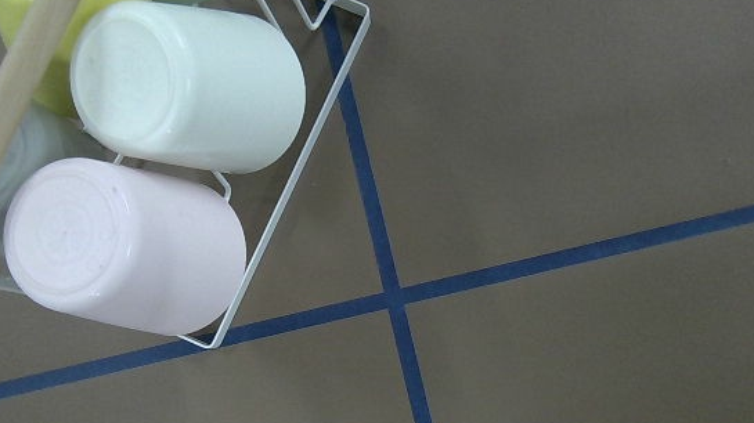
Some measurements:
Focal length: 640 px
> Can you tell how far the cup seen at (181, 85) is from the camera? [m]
0.241 meters
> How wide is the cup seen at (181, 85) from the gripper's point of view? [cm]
6.2 centimeters
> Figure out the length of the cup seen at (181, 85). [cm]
10.3 centimeters
